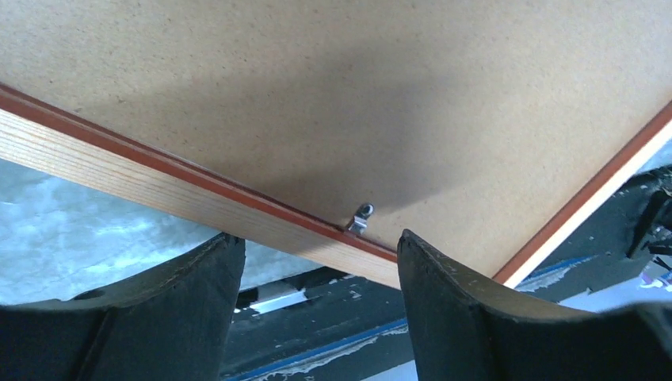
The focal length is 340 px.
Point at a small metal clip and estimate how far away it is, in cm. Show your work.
Location: (357, 222)
Endpoints: (353, 232), (370, 204)
Span in pixels = sqrt((370 - 353)**2 + (232 - 204)**2) = 33 px
Actual span ~ 1.6 cm
Depth = focal length * actual span / span in pixels = 340 * 1.6 / 33 = 16.5 cm
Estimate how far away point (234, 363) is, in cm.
20.5
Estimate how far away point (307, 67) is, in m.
0.122
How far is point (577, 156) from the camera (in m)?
0.189
